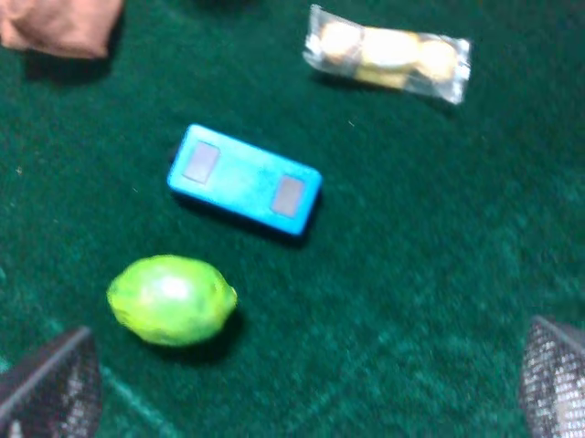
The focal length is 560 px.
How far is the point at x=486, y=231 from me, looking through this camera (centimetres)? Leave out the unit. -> 47.9
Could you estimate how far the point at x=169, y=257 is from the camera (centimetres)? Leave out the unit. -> 40.5
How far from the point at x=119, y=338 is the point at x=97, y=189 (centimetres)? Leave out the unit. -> 11.8
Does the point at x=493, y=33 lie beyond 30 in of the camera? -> No
